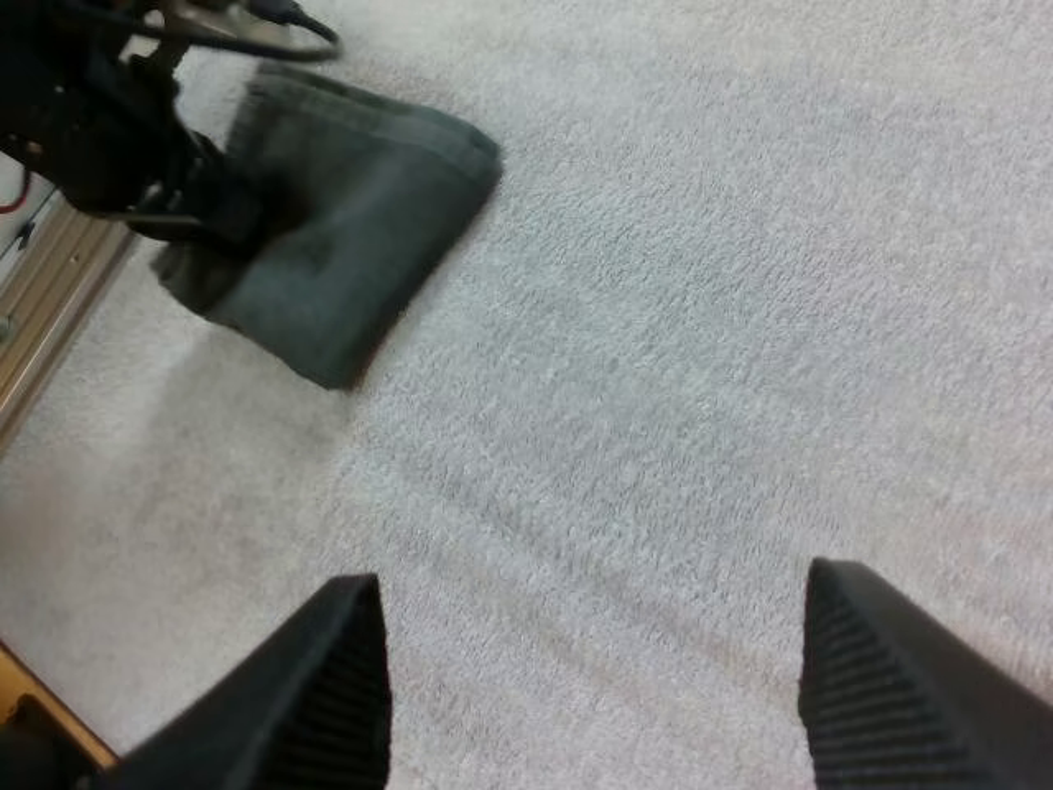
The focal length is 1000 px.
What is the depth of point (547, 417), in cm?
45.2
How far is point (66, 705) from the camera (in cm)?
50.4
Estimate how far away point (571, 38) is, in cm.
55.2
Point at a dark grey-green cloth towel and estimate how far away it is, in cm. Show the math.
Location: (382, 180)
Endpoints: (252, 337), (392, 101)
Size in pixels = sqrt((392 - 252)**2 + (337 - 101)**2) = 274 px
True size ~ 15.2 cm
Depth = focal length * true size / size in pixels = 1000 * 15.2 / 274 = 55.5 cm
